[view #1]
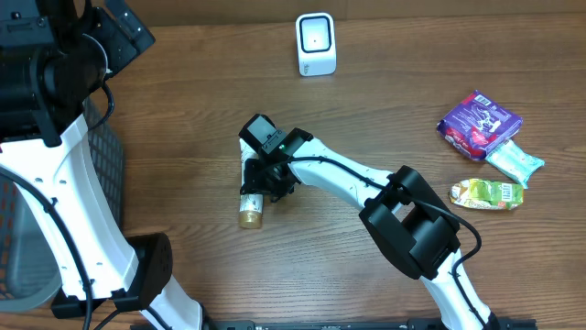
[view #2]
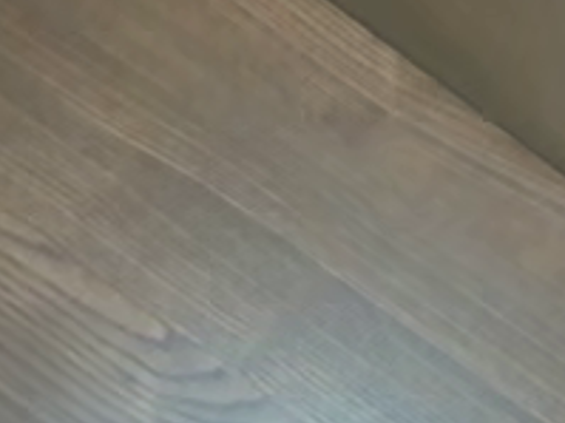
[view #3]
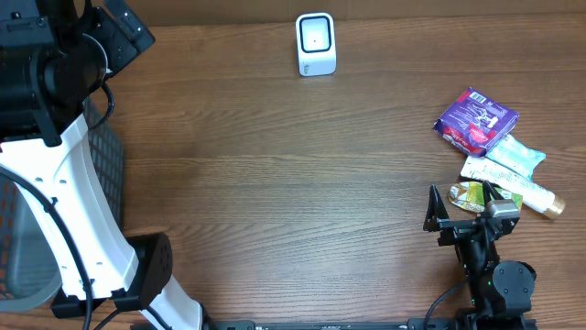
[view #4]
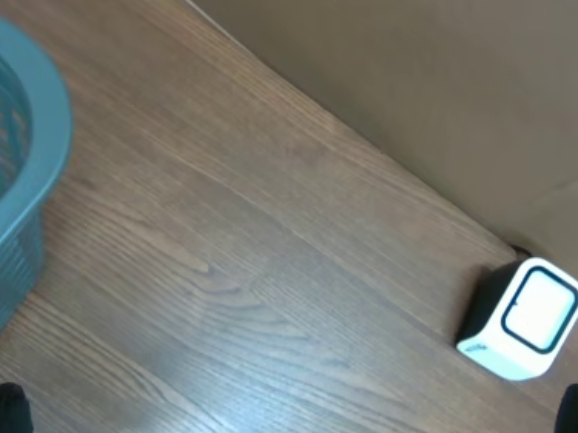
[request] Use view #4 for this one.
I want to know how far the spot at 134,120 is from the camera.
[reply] approximately 56.8 cm
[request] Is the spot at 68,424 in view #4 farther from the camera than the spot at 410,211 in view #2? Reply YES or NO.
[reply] NO
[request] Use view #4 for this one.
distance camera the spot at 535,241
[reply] approximately 63.6 cm
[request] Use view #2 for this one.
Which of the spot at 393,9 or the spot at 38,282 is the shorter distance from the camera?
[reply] the spot at 38,282
